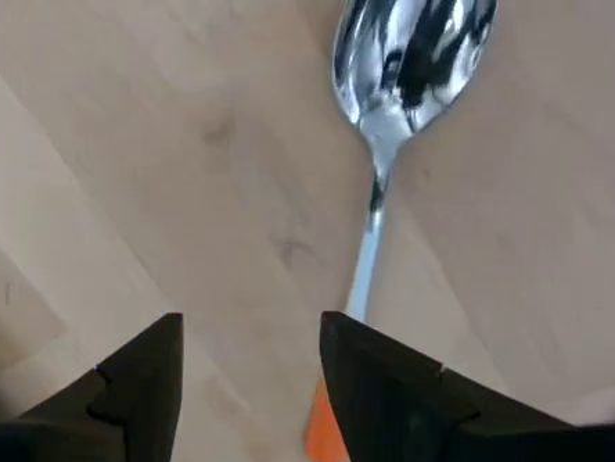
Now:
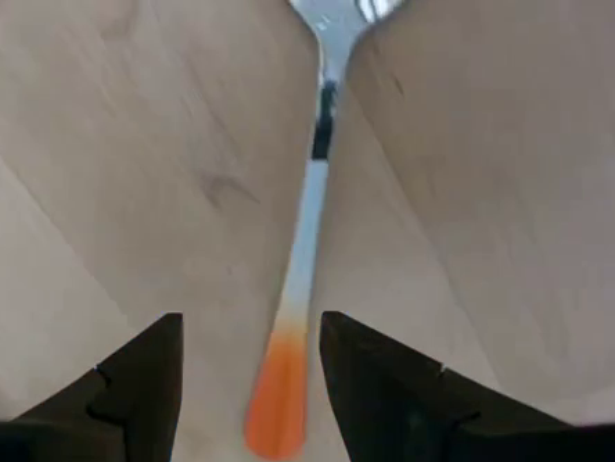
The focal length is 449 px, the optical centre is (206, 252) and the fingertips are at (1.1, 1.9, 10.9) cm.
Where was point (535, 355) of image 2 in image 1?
[540, 372]
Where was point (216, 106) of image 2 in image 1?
[290, 191]
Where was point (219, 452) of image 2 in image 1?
out of view
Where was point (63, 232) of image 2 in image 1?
[161, 286]
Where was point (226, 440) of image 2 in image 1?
[289, 452]
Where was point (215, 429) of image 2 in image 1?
[280, 443]
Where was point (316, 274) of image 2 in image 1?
[367, 314]
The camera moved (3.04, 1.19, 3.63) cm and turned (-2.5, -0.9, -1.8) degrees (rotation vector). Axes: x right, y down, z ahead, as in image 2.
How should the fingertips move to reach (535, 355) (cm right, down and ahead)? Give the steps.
Same point in image 1: (540, 372)
Lens distortion: small
Without the rotation = (540, 372) rotated by (2.5, 0.9, 1.8) degrees = (544, 363)
Disparity in x = 544 − 535 = 9 px, too small to triangulate
Estimated depth ≈ 13.9 cm
Right of the camera = (x − centre x) × depth / focal length = (535 − 206) × 13.9 / 449 = 10.2 cm
Down from the camera = (y − centre y) × depth / focal length = (355 − 252) × 13.9 / 449 = 3.2 cm
Offset = (right, down, depth) − fingertips = (10.2, 3.2, 13.9) − (1.1, 1.9, 10.9) = (9.1, 1.3, 3.0) cm
If I closed now, would that point be between the fingertips? no
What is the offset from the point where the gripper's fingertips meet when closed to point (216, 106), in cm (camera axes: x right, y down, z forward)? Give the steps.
Same point in image 1: (290, 191)
Lens distortion: small
Without the rotation = (290, 191) rotated by (2.5, 0.9, 1.8) degrees = (300, 174)
Disparity in x = 300 − 216 = 84 px
Pixels from centre = 300 − 206 = 94 px
Depth = (focal length × move right − pixels from centre × move ahead) / disparity = (449 × 3.04 − 94 × 3.63) / 84 = (1364.96 − 341.22) / 84 = 1023.74 / 84 = 12.2 cm
Right of the camera = (x − centre x) × depth / focal length = (216 − 206) × 12.2 / 449 = 0.3 cm
Down from the camera = (y − centre y) × depth / focal length = (106 − 252) × 12.2 / 449 = -4.0 cm
Offset = (right, down, depth) − fingertips = (0.3, -4.0, 12.2) − (1.1, 1.9, 10.9) = (-0.8, -5.9, 1.3) cm
If I closed now, would that point be between the fingertips? no
